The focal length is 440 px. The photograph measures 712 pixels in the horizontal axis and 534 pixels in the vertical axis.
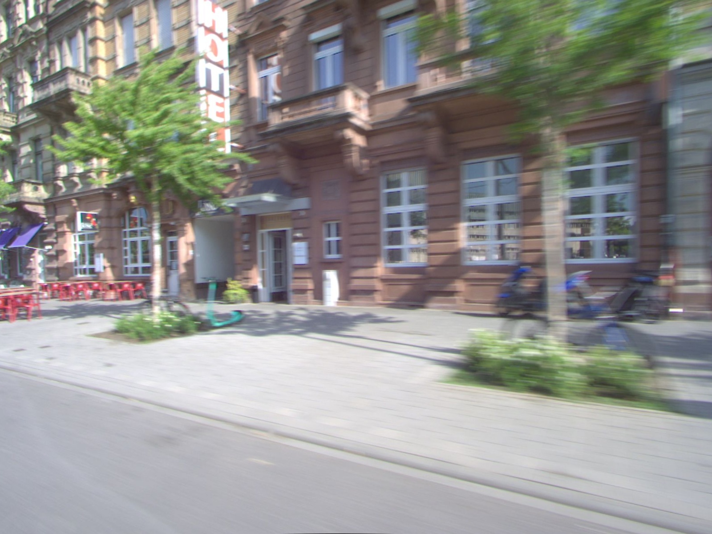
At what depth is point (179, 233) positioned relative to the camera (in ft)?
53.3

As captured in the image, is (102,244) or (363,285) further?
(102,244)

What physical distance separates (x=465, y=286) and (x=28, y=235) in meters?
21.6

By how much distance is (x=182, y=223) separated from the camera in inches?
635

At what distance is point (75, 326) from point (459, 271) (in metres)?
9.88

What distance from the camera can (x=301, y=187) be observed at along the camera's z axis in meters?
13.7

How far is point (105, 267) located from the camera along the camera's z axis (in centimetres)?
1863

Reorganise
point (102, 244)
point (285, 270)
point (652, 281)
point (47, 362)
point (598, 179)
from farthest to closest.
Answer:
point (102, 244)
point (285, 270)
point (598, 179)
point (652, 281)
point (47, 362)

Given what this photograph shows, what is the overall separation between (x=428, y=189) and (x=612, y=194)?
4.13 m

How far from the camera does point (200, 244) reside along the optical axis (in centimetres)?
1691

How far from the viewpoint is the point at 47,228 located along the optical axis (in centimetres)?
2095

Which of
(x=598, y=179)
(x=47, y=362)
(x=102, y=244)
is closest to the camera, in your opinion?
(x=47, y=362)

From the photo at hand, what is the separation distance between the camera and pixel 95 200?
1887cm

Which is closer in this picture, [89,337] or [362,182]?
[89,337]

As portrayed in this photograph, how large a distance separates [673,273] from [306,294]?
9.16 metres

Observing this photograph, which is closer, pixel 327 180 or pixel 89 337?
pixel 89 337

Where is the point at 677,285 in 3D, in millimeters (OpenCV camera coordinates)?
(6423, 372, 9040)

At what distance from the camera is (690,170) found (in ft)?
29.6

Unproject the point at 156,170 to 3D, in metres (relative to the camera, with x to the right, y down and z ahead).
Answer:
(-4.65, -2.15, 10.00)

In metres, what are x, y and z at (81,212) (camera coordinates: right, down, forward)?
(-12.58, -2.41, 19.49)

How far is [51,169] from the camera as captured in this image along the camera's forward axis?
20.9 meters

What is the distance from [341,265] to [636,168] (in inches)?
298

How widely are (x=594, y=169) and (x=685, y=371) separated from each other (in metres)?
5.75
